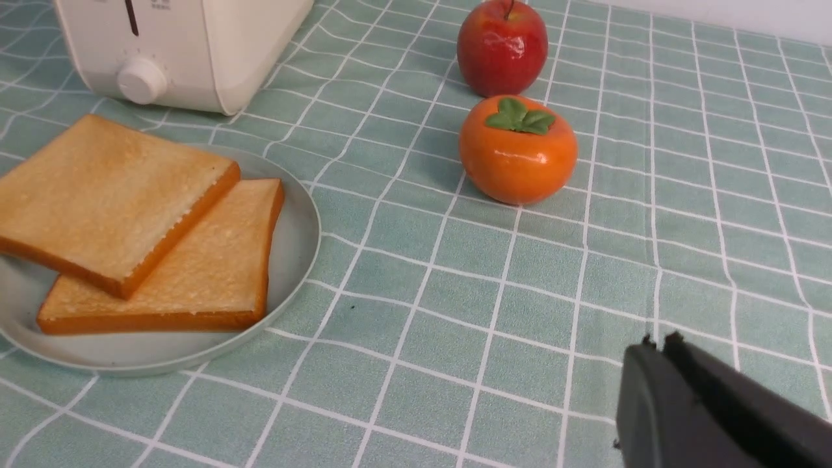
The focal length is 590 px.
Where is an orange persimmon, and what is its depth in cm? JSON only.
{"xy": [517, 151], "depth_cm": 39.6}
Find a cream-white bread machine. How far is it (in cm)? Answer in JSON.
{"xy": [189, 45], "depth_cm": 41.8}
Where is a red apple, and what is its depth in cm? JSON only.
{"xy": [502, 47], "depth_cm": 49.1}
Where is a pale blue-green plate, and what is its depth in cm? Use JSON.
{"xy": [296, 241], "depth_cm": 38.6}
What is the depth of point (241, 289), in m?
0.333
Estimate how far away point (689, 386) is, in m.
0.093
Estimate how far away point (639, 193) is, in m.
0.456
